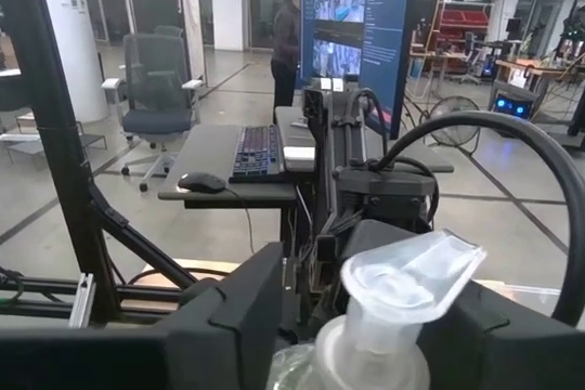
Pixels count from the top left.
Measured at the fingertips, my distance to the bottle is 39 millimetres.
